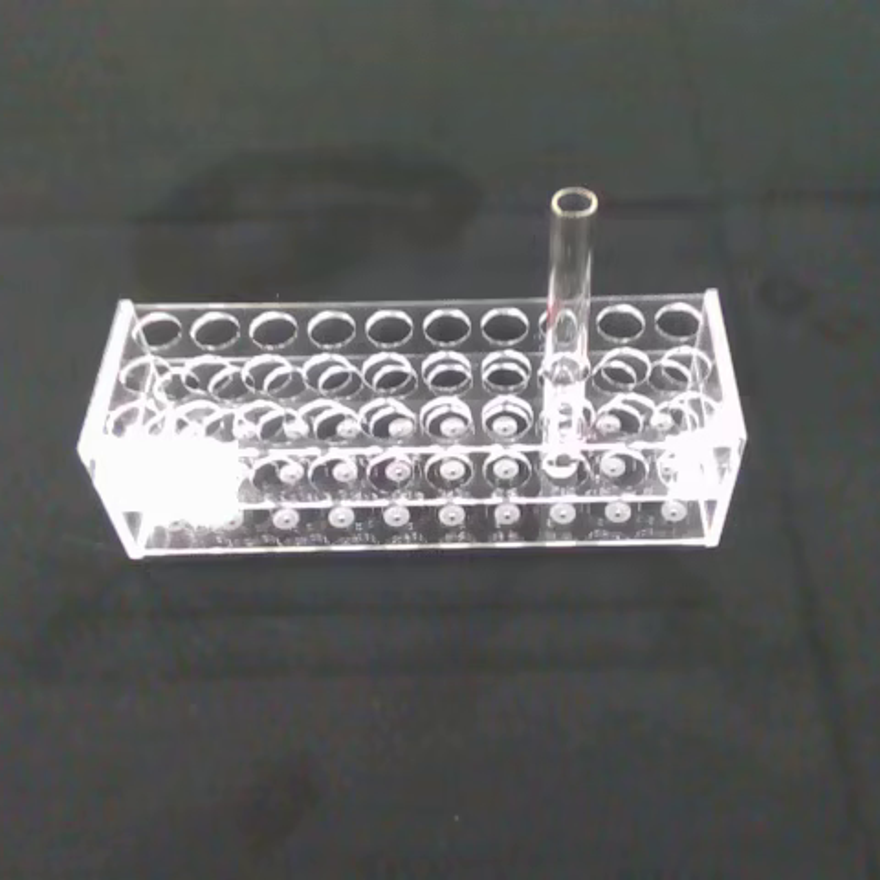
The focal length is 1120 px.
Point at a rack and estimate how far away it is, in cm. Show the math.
Location: (418, 442)
Opposite edges: (96, 379), (730, 364)
Span in pixels = √((730 - 96)² + (379 - 364)²) = 634 px
Actual span ≈ 25.0 cm
Depth = focal length × actual span / span in pixels = 1120 × 25.0 / 634 = 44.2 cm
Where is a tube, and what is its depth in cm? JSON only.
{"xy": [571, 277], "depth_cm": 40.8}
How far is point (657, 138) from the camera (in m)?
0.648
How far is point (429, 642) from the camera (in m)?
0.446
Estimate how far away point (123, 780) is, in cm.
41.3
